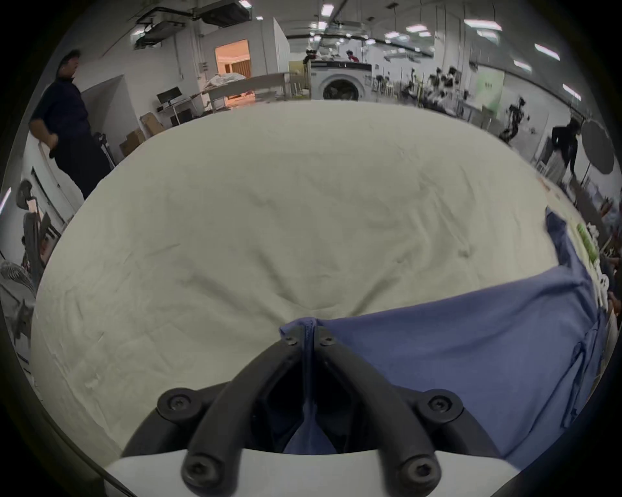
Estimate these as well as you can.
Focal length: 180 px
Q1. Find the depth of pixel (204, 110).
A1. Pixel (204, 110) sits about 4.075 metres away.

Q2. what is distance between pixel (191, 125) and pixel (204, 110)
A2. Looks like 6.032 metres.

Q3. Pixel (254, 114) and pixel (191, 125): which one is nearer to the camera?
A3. Pixel (254, 114) is closest.

